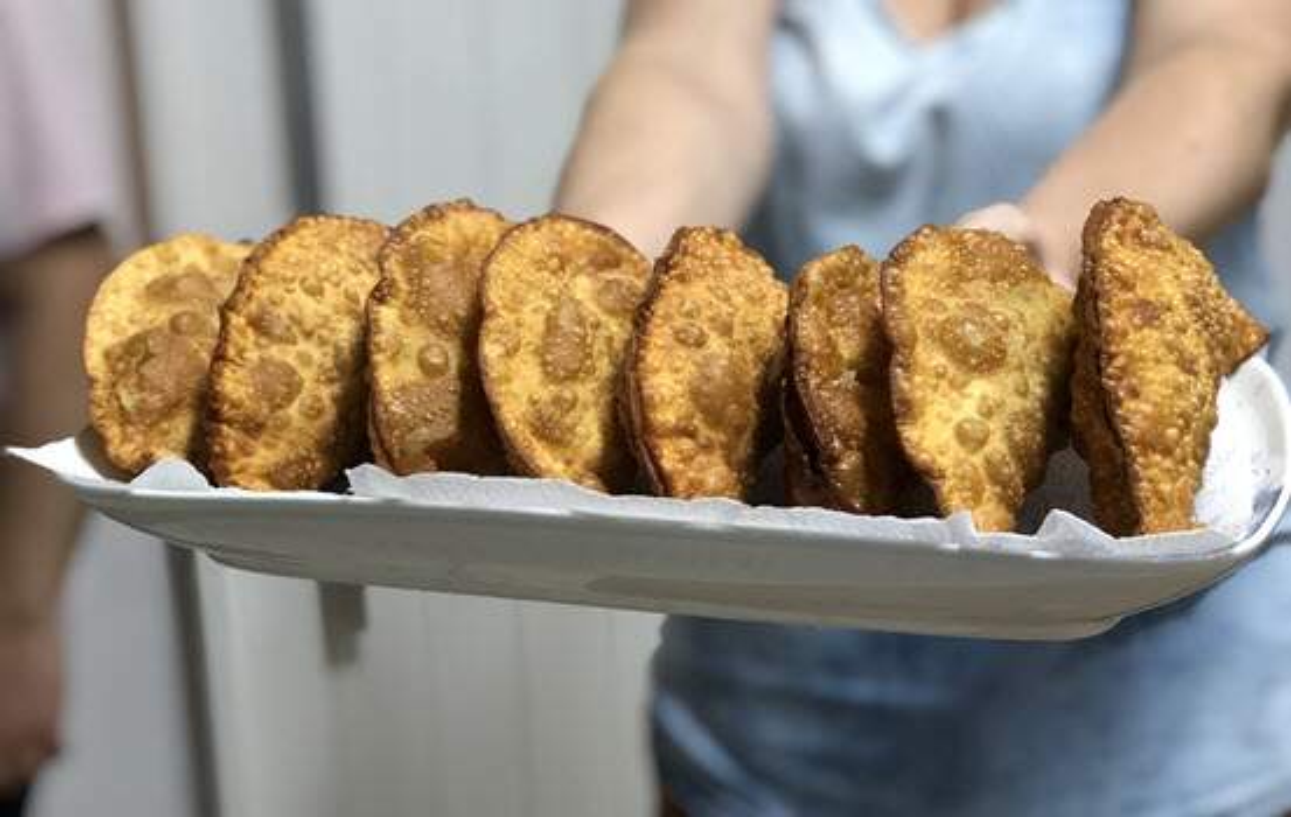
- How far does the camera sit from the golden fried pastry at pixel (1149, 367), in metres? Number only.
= 0.962
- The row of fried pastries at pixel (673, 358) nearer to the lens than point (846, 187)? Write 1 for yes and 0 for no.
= 1
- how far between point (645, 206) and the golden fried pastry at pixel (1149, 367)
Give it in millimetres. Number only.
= 405
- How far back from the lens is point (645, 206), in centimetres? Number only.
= 131.8
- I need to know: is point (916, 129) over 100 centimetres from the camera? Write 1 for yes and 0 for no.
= 1
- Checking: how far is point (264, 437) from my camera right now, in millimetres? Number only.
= 1042
